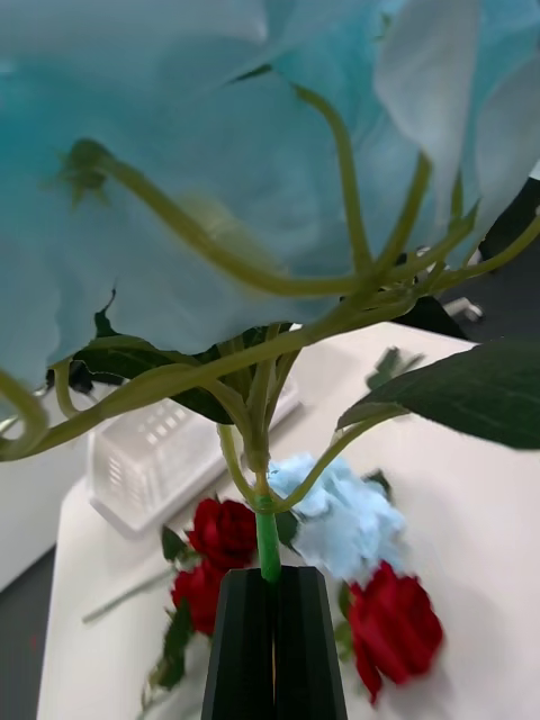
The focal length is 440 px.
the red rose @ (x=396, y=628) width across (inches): 2.7
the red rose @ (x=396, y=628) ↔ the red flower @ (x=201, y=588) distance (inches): 8.6
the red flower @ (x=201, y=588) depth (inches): 17.8
